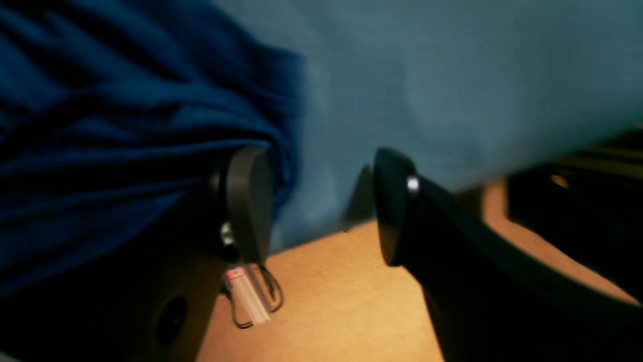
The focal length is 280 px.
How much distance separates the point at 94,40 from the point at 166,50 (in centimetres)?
2.5

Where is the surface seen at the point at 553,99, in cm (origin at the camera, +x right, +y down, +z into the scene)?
(10.5, -3.7, 12.4)

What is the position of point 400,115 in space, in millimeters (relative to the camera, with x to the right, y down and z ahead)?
(35, -29, 122)

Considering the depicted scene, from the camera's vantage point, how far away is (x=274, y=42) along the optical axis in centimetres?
10.9

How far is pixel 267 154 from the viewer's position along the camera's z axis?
0.100 metres

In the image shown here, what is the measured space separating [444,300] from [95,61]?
0.141m

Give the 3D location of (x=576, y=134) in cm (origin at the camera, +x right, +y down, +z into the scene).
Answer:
(11.9, -2.2, 12.8)

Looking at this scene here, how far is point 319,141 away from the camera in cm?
12.1

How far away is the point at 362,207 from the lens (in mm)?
131

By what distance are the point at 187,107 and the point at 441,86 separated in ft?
0.346

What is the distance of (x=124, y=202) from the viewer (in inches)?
4.26

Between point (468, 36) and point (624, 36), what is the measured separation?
7.2 cm

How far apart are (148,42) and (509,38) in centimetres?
14.6

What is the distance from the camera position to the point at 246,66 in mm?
104

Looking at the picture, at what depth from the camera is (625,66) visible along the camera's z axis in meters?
0.123

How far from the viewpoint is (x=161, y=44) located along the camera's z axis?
0.329ft

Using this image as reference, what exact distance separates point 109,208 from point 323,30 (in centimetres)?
11.2

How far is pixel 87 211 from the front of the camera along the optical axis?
0.350 ft
